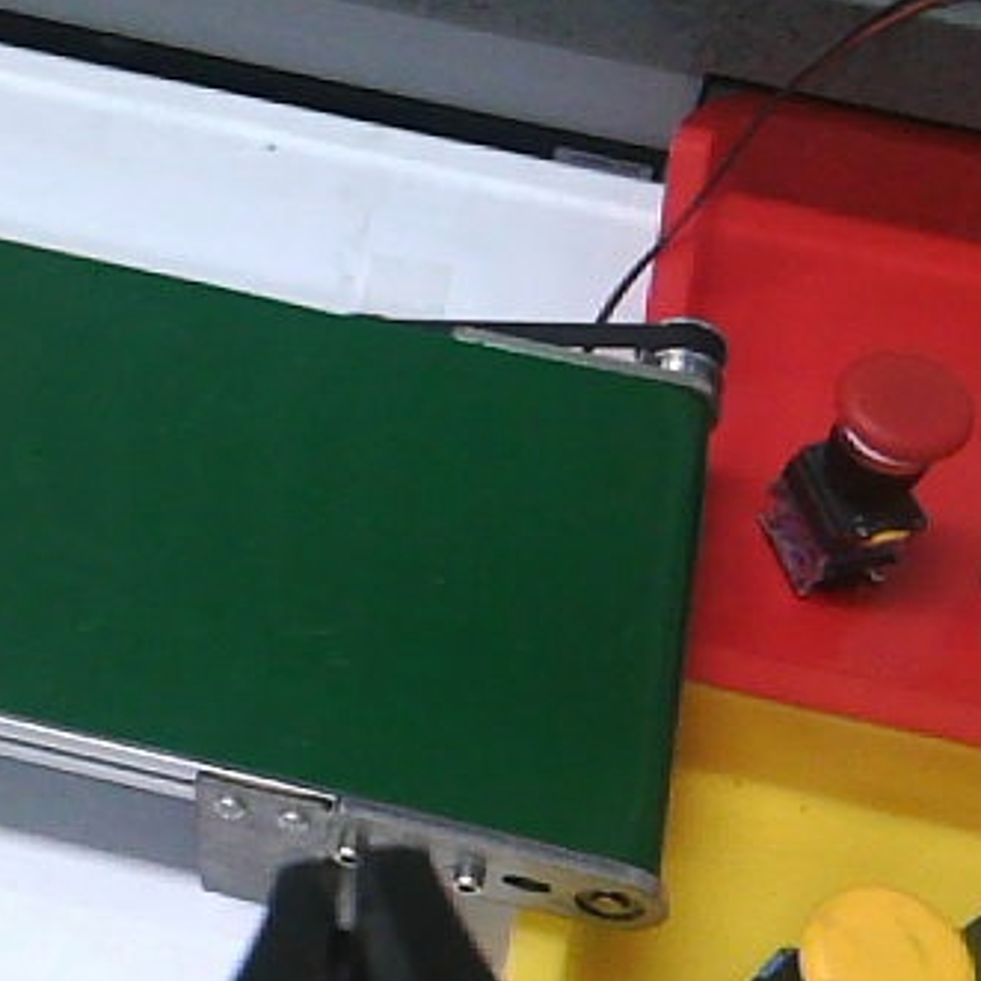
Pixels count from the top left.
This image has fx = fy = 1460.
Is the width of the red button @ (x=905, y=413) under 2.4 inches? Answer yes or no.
yes
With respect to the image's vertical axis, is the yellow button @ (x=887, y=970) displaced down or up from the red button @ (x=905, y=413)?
down
